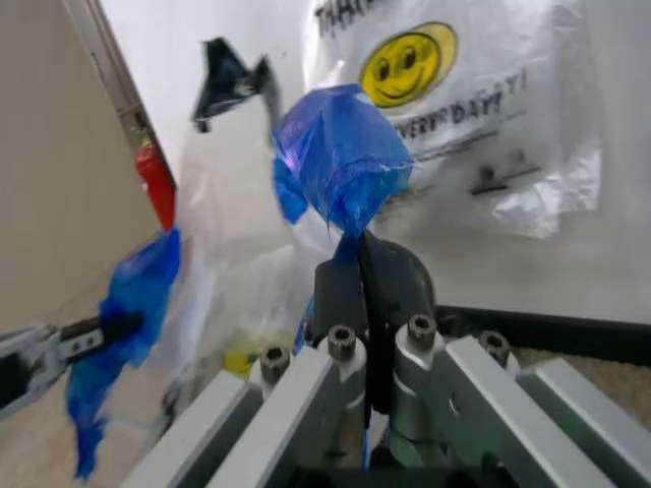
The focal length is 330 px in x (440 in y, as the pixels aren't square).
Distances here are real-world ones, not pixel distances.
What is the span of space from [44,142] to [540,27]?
7.299 ft

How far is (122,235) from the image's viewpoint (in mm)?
2048

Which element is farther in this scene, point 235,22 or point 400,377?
point 235,22

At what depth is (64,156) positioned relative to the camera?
1.816 m

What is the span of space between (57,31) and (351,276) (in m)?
2.359

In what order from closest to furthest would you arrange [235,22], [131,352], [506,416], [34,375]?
[506,416], [34,375], [131,352], [235,22]

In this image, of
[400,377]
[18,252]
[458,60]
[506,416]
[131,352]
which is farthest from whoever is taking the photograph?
[18,252]

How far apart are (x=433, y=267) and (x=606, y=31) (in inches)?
12.76

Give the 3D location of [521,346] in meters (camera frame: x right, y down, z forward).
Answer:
(0.326, 0.121, 0.529)

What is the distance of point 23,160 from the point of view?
1694mm

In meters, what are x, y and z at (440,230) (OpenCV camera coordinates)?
(0.159, -0.016, 0.434)

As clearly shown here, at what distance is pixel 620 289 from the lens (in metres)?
0.424

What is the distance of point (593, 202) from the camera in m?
0.319

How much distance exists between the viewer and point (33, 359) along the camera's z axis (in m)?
0.240

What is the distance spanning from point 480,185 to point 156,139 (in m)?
0.922

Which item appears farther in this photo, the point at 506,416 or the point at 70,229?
the point at 70,229

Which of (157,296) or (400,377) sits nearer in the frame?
(400,377)

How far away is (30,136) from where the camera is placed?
1706mm

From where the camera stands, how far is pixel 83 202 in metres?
1.892

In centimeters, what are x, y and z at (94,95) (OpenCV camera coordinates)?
(-131.0, -65.7, 190.6)

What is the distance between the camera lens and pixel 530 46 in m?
0.320

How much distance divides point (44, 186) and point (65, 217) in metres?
0.151

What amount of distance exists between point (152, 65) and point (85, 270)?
1523 millimetres
